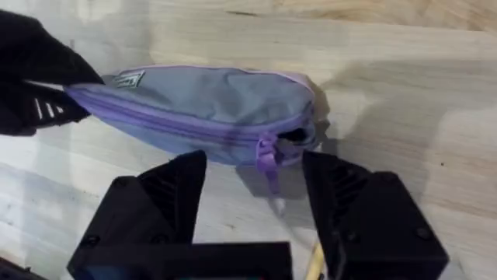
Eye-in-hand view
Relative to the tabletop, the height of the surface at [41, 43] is 10.4 cm.
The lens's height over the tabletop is 26.2 cm.
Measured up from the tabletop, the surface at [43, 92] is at 10.3 cm.
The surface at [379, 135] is 0.0 cm above the tabletop.
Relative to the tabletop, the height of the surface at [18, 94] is 11.7 cm.
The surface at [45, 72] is 10.4 cm above the tabletop.
